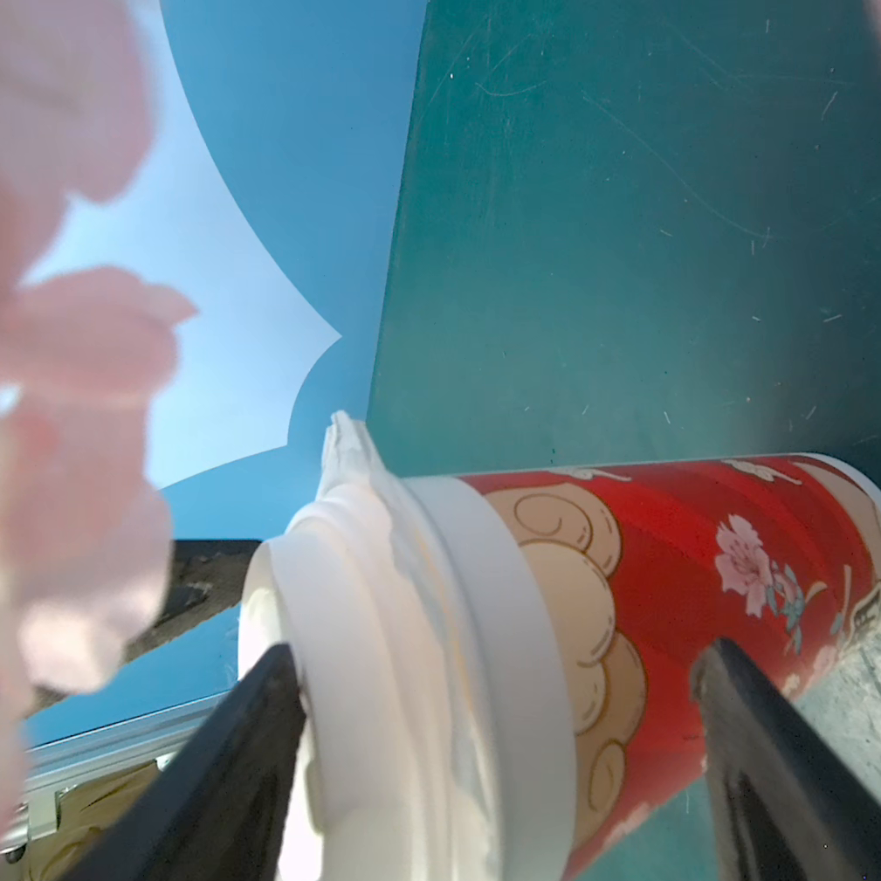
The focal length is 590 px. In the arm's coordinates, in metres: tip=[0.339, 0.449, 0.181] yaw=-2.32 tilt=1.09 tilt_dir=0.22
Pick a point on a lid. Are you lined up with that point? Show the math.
Lid: pixel (338, 612)
Where the gripper would land if lowered vertically: (485, 699)
Offset right in the image ≈ -0.010 m
Offset up in the image ≈ 0.014 m
Image right, in the arm's axes = (cos(yaw), sin(yaw)) = (cos(-2.32), sin(-2.32)) = (-0.681, -0.732)
Image up, in the arm's axes = (-sin(yaw), cos(yaw)) = (0.732, -0.681)
Move = offset right × image right + offset up × image up = -0.010 × (-0.681, -0.732) + 0.014 × (0.732, -0.681) = (0.017, -0.002) m
Target = tip + move = (0.339, 0.449) + (0.017, -0.002) = (0.356, 0.447) m
Distance to move = √(0.017² + (-0.002)²) = 0.017 m
Lined up (within 0.02 m)? 0.017 < 0.02, so yes
